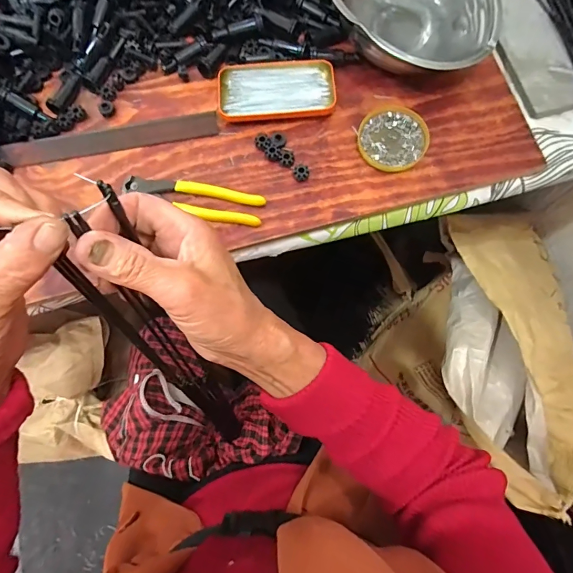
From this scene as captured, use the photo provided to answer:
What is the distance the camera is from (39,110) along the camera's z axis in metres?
0.475

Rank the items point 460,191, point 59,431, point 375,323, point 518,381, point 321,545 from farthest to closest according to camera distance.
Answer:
point 375,323, point 59,431, point 518,381, point 460,191, point 321,545

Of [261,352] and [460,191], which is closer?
[261,352]

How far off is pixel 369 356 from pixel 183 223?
90.4cm

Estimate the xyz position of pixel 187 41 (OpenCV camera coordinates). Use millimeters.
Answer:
(-131, -326, 504)

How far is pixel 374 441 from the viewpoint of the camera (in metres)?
0.273

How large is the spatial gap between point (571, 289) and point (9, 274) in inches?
36.42

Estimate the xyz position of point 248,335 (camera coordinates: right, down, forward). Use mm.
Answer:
(-23, 30, 233)

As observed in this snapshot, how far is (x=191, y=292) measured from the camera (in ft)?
0.685

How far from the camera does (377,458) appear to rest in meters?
0.277

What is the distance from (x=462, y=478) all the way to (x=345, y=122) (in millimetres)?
406

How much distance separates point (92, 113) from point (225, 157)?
0.605 ft

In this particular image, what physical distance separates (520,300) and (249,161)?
0.505 meters

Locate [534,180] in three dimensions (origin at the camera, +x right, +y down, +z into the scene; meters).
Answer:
(0.318, -0.137, 0.487)

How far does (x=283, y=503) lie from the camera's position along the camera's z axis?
0.377 meters

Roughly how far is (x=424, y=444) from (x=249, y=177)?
0.343 m

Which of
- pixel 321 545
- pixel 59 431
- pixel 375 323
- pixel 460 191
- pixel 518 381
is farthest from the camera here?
pixel 375 323

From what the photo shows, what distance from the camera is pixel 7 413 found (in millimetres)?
248

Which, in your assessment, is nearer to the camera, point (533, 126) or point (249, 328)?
point (249, 328)

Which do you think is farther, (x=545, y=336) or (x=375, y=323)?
(x=375, y=323)

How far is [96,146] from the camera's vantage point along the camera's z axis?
47.3cm

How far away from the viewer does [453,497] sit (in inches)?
10.47

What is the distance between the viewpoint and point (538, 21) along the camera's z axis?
51.2 centimetres
